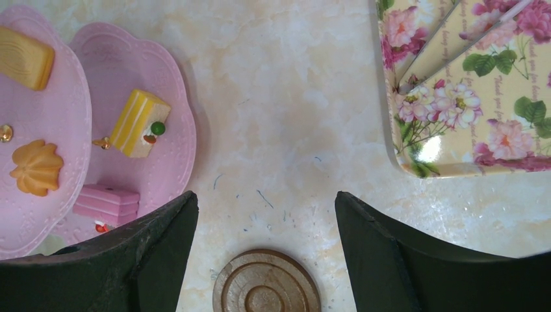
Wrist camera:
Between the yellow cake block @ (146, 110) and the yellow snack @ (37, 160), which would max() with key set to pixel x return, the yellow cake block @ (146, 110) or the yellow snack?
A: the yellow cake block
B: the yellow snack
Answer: A
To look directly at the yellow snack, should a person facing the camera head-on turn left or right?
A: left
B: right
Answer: B
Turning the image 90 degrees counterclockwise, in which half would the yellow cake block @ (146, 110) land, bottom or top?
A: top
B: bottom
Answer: B
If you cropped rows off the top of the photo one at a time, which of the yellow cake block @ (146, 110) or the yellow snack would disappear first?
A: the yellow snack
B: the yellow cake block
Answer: B
